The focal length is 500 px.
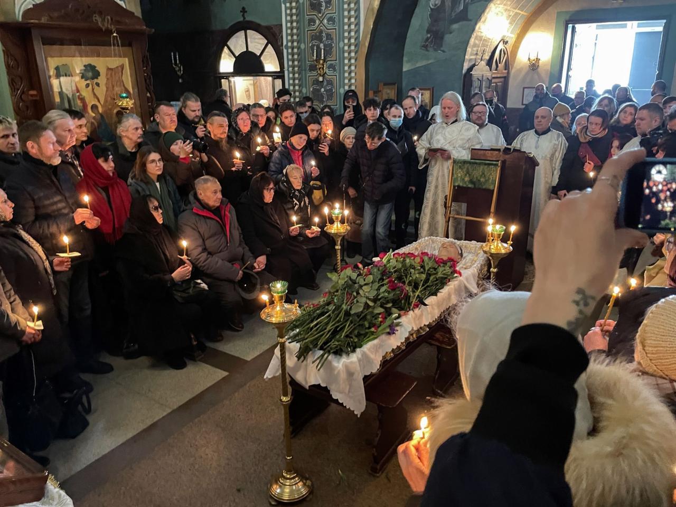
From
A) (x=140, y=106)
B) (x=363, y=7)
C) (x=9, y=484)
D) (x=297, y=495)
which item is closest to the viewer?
(x=9, y=484)

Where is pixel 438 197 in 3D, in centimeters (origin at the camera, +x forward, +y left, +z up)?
(638, -127, 71)

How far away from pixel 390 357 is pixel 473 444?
257 cm

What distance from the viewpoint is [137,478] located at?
2.95 meters

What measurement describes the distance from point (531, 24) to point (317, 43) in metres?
7.42

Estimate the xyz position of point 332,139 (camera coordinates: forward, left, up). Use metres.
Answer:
(6.93, 0.08, 1.57)

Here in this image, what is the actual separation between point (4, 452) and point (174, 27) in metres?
13.0

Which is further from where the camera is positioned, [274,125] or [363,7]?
[363,7]

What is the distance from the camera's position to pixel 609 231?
663 millimetres

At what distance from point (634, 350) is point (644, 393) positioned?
73cm

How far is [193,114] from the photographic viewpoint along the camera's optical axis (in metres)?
5.86

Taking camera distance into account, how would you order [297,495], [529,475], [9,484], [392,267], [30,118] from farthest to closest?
[30,118] > [392,267] > [297,495] > [9,484] > [529,475]

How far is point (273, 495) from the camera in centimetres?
277

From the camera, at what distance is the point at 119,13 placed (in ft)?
23.3

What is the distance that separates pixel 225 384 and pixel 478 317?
320 centimetres

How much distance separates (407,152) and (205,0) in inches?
333

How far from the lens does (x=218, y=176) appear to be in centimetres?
539

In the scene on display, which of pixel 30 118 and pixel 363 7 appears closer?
pixel 30 118

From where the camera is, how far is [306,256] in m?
5.53

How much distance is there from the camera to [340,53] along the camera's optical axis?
9.57 m

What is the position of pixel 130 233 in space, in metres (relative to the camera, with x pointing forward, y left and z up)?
(3.96, 1.63, 0.16)

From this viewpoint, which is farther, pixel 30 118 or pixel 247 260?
pixel 30 118

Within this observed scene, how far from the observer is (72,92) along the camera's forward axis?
6906mm
